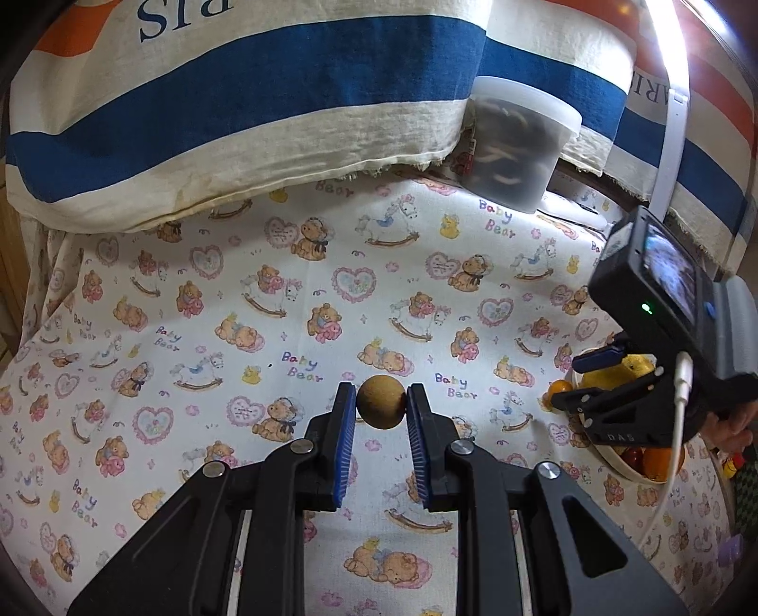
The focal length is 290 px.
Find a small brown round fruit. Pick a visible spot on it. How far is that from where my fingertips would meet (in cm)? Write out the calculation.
Where the fingertips would meet: at (376, 392), depth ≈ 13.1 cm
Small brown round fruit: at (380, 401), depth ≈ 11.8 cm
Forward = object depth − fingertip depth = 11.8 − 13.1 = -1.3 cm
Right of the fingertips ≈ 0.1 cm
Down from the fingertips ≈ 0.0 cm
Distance = √(forward² + right² + down²) = √((-1.3)² + 0.1² + 0.0²) = 1.3 cm
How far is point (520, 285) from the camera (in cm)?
24.0
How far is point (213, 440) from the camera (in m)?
0.158
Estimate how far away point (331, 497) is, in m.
0.065
